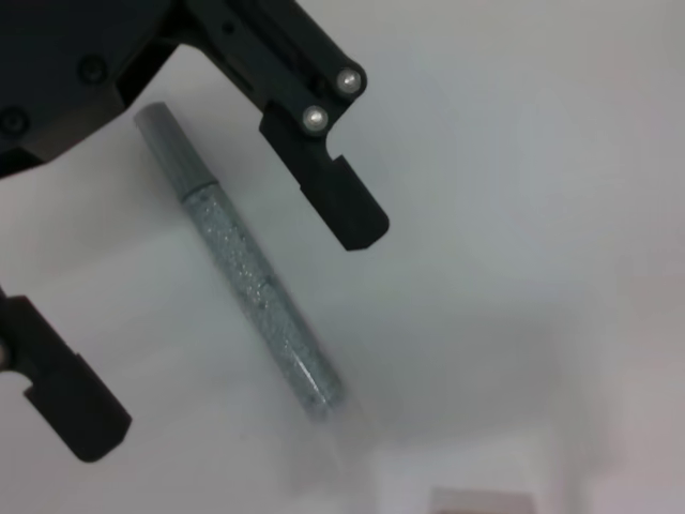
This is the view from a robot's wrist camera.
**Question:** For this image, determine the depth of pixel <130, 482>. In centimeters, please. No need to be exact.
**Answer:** That's 20 centimeters.

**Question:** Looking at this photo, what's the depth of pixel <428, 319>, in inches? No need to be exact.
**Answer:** That's 8 inches.

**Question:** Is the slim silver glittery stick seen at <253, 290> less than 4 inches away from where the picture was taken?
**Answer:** no

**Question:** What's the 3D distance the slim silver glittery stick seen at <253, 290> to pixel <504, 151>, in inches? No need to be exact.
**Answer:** Looks like 4 inches.

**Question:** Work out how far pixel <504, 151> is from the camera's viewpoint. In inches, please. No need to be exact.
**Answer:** About 9 inches.

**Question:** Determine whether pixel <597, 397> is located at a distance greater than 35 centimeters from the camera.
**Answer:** no

